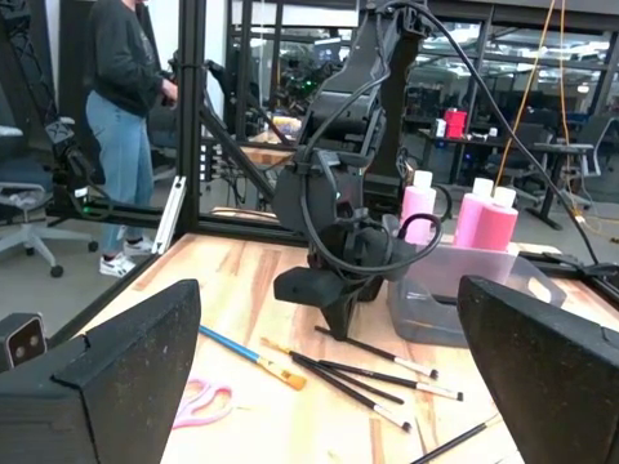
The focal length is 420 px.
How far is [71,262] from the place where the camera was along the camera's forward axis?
8.350 feet

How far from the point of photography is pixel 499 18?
12.796 ft

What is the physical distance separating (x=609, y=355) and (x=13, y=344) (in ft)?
1.436

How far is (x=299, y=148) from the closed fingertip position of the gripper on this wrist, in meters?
0.298

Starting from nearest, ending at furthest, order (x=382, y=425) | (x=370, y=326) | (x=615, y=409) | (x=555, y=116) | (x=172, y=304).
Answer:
(x=615, y=409) < (x=172, y=304) < (x=382, y=425) < (x=370, y=326) < (x=555, y=116)

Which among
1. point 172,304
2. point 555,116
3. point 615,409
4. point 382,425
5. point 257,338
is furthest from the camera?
point 555,116

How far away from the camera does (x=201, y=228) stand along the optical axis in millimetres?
797

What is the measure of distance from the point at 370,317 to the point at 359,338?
5.4cm

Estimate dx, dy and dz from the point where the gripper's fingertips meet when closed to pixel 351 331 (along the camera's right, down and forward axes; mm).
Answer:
(43, 105, 413)

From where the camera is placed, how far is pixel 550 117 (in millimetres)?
3896

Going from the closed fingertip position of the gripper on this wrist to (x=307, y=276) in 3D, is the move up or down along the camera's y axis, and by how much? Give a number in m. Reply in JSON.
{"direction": "down", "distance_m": 0.026}

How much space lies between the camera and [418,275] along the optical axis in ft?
2.071

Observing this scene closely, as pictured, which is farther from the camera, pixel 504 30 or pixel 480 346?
pixel 504 30

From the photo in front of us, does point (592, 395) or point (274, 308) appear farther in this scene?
point (274, 308)

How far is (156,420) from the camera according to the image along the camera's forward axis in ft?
0.268

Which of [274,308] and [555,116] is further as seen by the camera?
[555,116]

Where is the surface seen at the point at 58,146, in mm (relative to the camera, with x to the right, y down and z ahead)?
(-465, -159, 762)

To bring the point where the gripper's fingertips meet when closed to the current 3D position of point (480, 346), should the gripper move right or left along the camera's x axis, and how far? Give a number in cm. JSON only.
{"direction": "right", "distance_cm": 3.5}

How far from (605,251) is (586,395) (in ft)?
14.041

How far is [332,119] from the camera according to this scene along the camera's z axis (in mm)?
416

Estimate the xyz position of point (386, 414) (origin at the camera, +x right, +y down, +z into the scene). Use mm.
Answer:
(71, 170, 391)

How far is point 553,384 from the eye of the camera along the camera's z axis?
80mm

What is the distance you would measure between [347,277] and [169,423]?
1.196 feet

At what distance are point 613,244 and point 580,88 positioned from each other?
1.483m

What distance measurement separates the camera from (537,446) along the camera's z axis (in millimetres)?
86

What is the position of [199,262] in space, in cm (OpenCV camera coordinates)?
(-17.9, 4.9, 67.8)

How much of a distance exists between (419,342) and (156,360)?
47.6cm
